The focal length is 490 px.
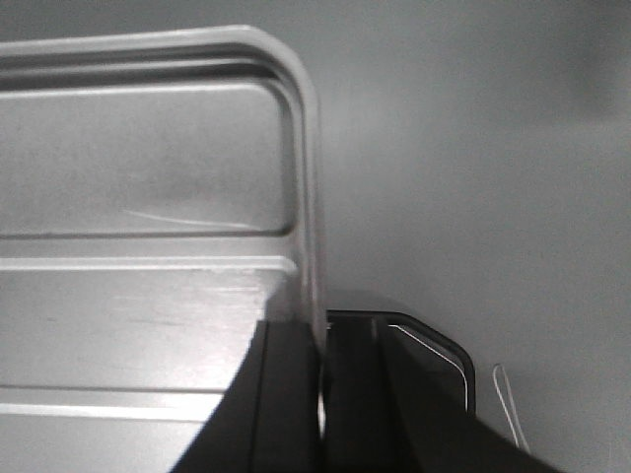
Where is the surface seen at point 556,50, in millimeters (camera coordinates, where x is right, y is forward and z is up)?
(464, 941, 325)

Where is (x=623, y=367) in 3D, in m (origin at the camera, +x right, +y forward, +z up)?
(0.505, 0.801, -0.240)

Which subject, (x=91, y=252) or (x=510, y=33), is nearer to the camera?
(x=91, y=252)

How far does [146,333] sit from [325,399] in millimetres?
75

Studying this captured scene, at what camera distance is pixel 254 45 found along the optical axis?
0.367 feet

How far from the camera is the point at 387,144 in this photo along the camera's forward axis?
99.4 cm

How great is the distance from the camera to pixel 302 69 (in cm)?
11.6

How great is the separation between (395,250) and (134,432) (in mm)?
884

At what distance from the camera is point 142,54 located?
0.388ft

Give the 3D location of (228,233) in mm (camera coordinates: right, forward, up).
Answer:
(-23, 132, -3)

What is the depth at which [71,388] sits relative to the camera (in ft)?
0.512

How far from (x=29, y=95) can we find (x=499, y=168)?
0.945 meters

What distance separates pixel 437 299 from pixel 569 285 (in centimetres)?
25.4

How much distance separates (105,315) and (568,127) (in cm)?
99.7

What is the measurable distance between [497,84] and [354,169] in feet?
1.055

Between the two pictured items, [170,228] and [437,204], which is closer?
[170,228]

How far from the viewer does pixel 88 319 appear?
0.483ft

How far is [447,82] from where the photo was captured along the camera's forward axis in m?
0.961

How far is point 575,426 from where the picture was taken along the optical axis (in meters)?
0.990

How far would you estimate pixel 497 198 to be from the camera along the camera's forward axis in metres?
0.968

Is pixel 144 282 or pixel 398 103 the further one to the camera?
pixel 398 103
